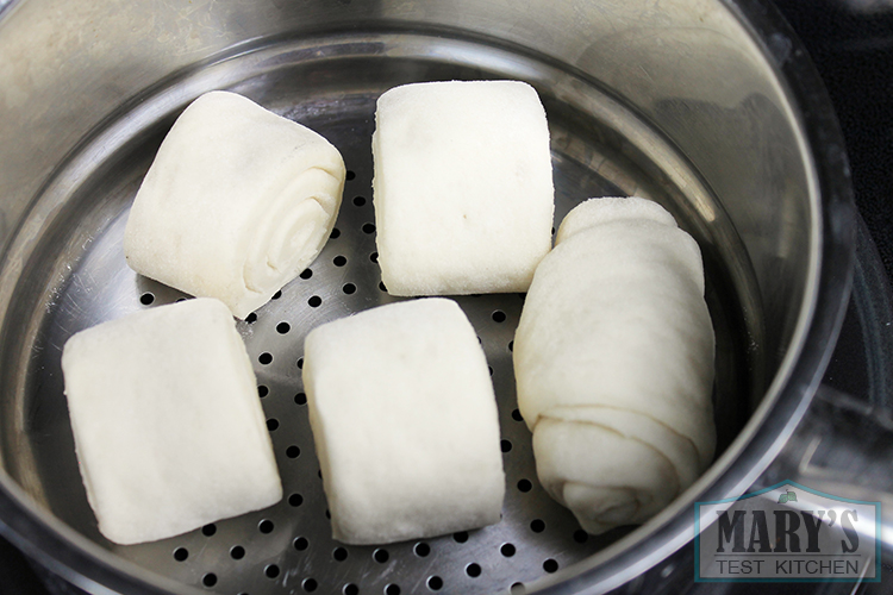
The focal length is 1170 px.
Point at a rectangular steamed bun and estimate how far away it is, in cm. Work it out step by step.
Position in the image: (167, 423)
Edges: (143, 311), (191, 530)
Size in the image = √((191 − 143)² + (530 − 311)²) = 224 px
True size ≈ 5.8 cm
Depth = focal length × true size ÷ size in the image = 1170 × 5.8 ÷ 224 = 30.3 cm
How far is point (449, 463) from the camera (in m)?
0.300
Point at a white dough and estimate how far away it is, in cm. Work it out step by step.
Position in the image: (617, 364)
Edges: (614, 526), (619, 200)
Size in the image = √((619 − 614)² + (526 − 200)²) = 326 px
True size ≈ 8.6 cm
Depth = focal length × true size ÷ size in the image = 1170 × 8.6 ÷ 326 = 30.9 cm
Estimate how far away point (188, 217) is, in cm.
33.4
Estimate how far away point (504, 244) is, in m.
0.341
